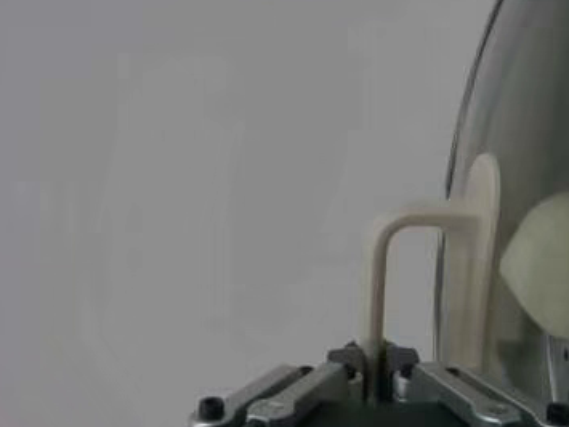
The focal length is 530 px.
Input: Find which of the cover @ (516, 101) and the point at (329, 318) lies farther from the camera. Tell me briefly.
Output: The point at (329, 318) is the farther one.
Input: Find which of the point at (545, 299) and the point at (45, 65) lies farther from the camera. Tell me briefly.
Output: The point at (45, 65) is the farther one.
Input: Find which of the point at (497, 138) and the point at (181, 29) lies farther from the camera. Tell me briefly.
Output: The point at (181, 29) is the farther one.
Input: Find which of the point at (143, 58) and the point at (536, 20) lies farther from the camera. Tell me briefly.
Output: The point at (143, 58) is the farther one.
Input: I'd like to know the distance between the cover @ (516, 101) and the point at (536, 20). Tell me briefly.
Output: About 4.4cm apart.
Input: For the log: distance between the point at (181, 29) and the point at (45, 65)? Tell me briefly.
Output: Roughly 12.3cm in a straight line.
